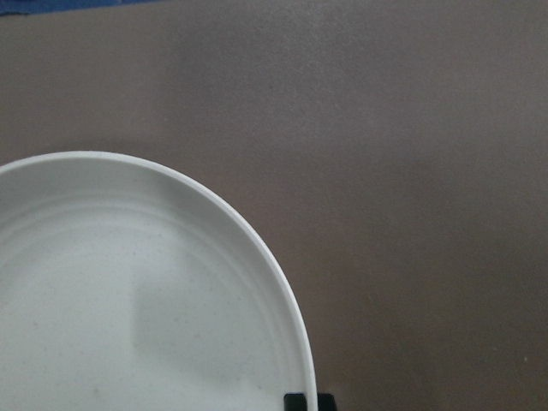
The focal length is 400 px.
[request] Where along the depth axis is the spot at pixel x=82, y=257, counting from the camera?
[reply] I'd estimate 0.180 m.
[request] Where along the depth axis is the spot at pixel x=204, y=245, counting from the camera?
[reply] I'd estimate 0.175 m.
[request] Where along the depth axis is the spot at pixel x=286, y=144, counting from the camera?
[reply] I'd estimate 0.180 m.
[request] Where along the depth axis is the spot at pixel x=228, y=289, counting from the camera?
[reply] I'd estimate 0.175 m.
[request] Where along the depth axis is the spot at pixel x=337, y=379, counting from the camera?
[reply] I'd estimate 0.173 m.
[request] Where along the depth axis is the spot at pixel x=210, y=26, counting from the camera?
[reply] I'd estimate 0.186 m.
